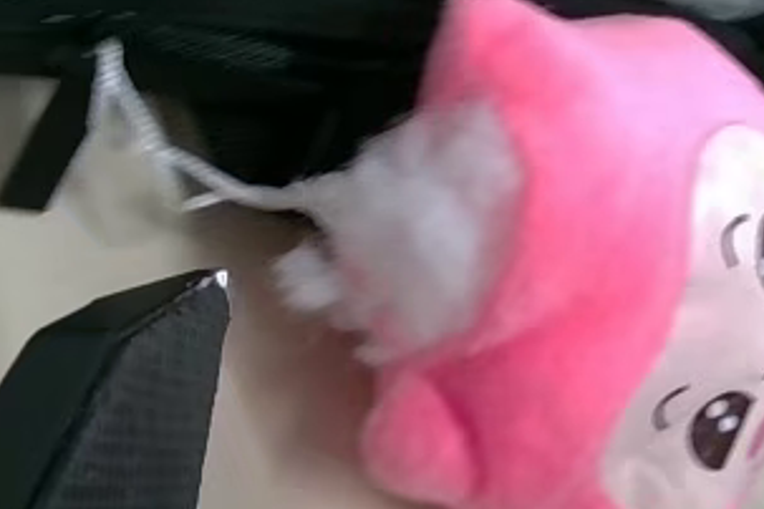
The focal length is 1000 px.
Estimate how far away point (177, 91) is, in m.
0.148
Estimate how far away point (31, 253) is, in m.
0.131
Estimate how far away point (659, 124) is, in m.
0.146
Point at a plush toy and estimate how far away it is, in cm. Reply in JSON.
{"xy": [606, 291], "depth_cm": 13.9}
